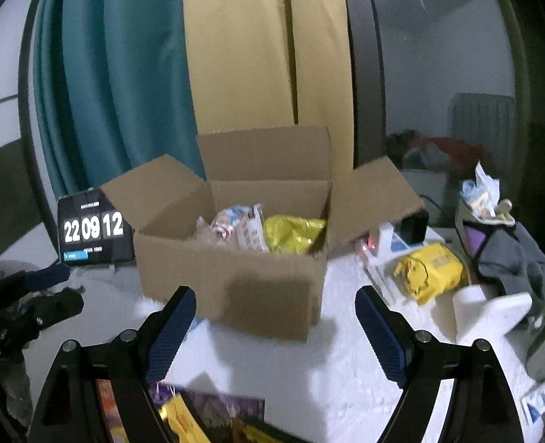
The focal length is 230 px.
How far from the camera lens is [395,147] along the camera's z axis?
0.567m

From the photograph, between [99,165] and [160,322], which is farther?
[99,165]

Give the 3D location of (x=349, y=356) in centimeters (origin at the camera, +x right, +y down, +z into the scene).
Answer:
(9.5, 16.8, 24.4)

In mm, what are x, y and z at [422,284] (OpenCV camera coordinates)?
(202, 85, 257)

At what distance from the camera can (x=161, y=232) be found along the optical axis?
35.9 cm

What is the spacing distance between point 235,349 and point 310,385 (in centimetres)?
10.8

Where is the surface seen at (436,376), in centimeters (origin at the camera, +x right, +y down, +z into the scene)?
(4.9, 4.7, 4.5)

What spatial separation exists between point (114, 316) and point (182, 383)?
190 millimetres

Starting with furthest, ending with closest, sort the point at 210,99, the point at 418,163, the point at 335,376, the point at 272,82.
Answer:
the point at 418,163 > the point at 210,99 > the point at 272,82 > the point at 335,376

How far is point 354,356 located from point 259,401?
0.127 metres

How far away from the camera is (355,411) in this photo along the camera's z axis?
175mm

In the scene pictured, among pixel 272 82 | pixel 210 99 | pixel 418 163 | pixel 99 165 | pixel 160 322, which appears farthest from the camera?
pixel 418 163

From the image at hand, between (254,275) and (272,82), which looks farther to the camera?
(272,82)

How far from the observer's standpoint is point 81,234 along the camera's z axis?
412 millimetres

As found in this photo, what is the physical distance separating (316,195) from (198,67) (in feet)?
1.124

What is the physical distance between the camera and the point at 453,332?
22.6 centimetres

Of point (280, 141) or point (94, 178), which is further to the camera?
point (94, 178)

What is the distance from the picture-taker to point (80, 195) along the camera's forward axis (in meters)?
0.416

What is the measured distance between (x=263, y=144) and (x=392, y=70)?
0.425 meters

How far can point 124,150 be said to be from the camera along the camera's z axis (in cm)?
44.6

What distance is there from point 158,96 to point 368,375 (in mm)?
602

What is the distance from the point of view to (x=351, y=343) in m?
0.260

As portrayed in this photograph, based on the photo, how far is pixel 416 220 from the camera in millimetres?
361
